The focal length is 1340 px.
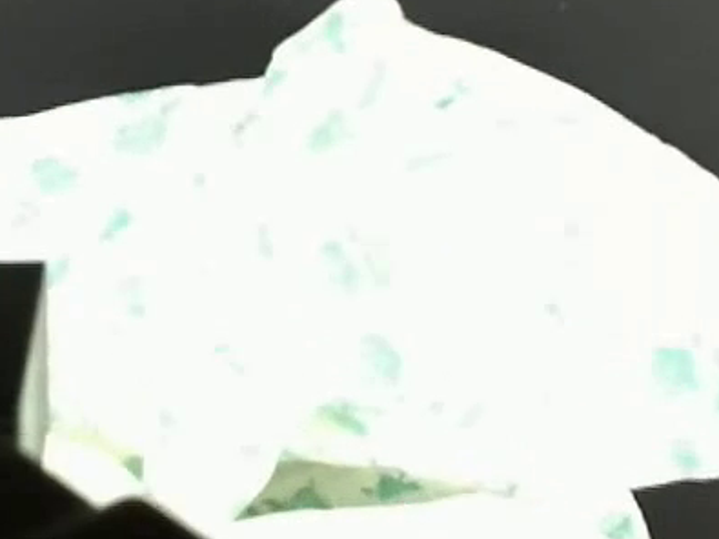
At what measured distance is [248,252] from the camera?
26.7cm

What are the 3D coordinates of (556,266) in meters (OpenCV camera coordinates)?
(0.039, -0.001, 0.280)

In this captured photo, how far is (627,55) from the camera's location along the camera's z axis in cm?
31.8

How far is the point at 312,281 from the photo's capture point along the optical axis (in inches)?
10.56

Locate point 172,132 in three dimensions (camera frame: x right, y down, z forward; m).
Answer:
(-0.045, -0.033, 0.318)

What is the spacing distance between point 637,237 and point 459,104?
0.05m

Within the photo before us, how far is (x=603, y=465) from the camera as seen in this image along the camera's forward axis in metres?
0.29

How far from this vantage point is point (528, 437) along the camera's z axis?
282 mm

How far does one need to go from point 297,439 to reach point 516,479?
4.5cm

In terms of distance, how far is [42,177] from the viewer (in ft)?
1.06

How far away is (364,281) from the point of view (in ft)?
0.89

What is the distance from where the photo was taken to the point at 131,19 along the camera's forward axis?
1.032 ft

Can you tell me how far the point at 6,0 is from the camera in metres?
0.31

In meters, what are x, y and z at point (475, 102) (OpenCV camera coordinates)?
(0.023, -0.035, 0.281)
